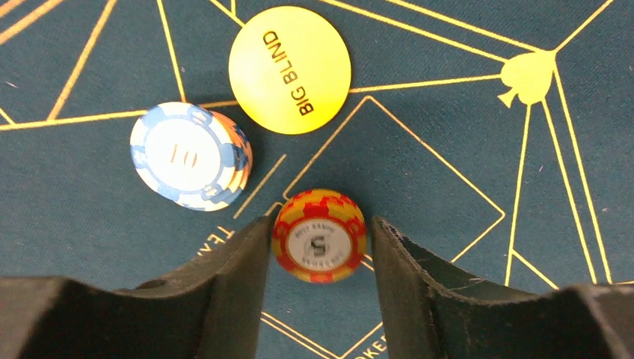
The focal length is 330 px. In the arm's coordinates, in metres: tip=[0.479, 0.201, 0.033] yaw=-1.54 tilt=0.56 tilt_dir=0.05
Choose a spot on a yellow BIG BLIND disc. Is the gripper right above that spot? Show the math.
Yellow BIG BLIND disc: at (288, 69)
Where the gripper would land: (318, 241)
Gap right in the picture ~ -0.011 m
Gap up in the picture ~ 0.074 m
Picture right, in the arm's axes = (cos(yaw), sin(yaw)) = (cos(-1.54), sin(-1.54)) = (0.031, -1.000)
Picture up, in the arm's axes = (-sin(yaw), cos(yaw)) = (1.000, 0.031)
Move = gap right * picture right + gap up * picture up = -0.011 * (0.031, -1.000) + 0.074 * (1.000, 0.031) = (0.074, 0.013) m
New position = tip + move = (0.479, 0.201) + (0.074, 0.013) = (0.553, 0.214) m
Distance to move = sqrt(0.074**2 + 0.013**2) = 0.075 m
Lined up (within 0.02 m)? 0.075 >= 0.02, so no
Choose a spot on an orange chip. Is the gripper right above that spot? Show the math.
Orange chip: at (320, 235)
Where the gripper would land: (318, 241)
Gap right in the picture ~ 0.001 m
Gap up in the picture ~ 0.007 m
Picture right, in the arm's axes = (cos(yaw), sin(yaw)) = (cos(-1.54), sin(-1.54)) = (0.031, -1.000)
Picture up, in the arm's axes = (-sin(yaw), cos(yaw)) = (1.000, 0.031)
Move = gap right * picture right + gap up * picture up = 0.001 * (0.031, -1.000) + 0.007 * (1.000, 0.031) = (0.007, -0.001) m
New position = tip + move = (0.479, 0.201) + (0.007, -0.001) = (0.486, 0.200) m
Distance to move = sqrt(0.007**2 + (-0.001)**2) = 0.007 m
Lined up (within 0.02 m)? 0.007 < 0.02, so yes
